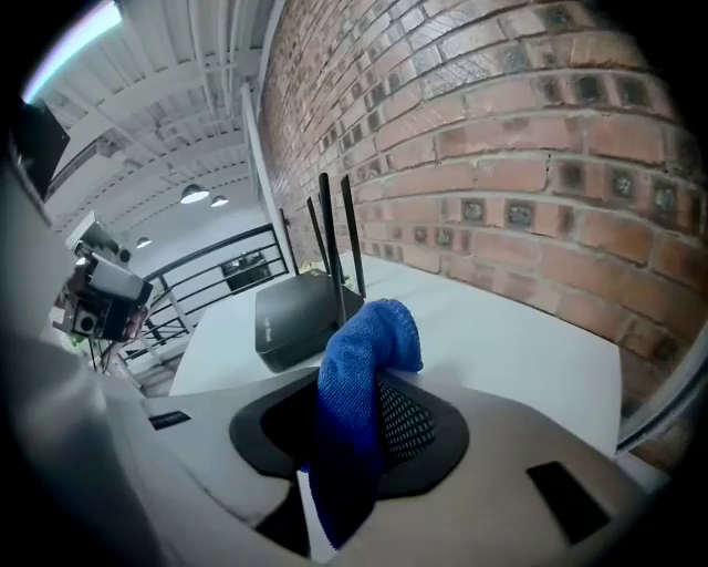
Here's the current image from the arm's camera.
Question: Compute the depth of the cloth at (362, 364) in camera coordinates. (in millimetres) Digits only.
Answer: 93

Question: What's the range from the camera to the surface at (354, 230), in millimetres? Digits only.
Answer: 248

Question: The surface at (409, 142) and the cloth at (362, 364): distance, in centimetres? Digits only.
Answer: 42.1

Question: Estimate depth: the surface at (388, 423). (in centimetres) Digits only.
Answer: 7.8

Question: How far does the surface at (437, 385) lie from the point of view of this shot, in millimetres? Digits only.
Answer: 70

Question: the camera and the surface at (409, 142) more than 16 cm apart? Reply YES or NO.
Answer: YES

